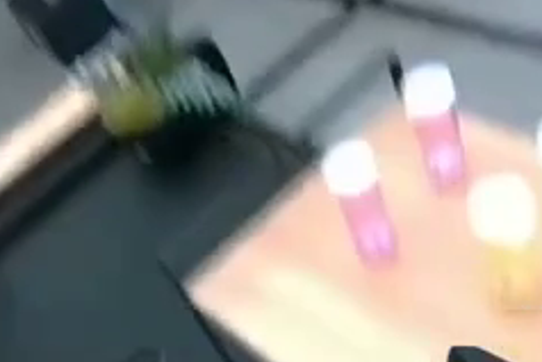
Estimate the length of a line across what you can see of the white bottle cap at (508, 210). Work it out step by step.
Physical size: about 2.8 cm
Edges: (467, 210), (536, 210)
Apparent size = 536 - 467 = 69 px
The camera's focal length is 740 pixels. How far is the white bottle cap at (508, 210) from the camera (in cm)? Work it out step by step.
Depth = focal length * physical size / apparent size = 740 * 2.8 / 69 = 30.0 cm
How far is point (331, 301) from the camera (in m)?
0.403
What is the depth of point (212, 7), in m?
2.826
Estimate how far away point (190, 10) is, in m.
2.883
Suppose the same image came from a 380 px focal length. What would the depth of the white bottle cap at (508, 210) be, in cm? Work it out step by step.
Depth = focal length * physical size / apparent size = 380 * 2.8 / 69 = 15.4 cm
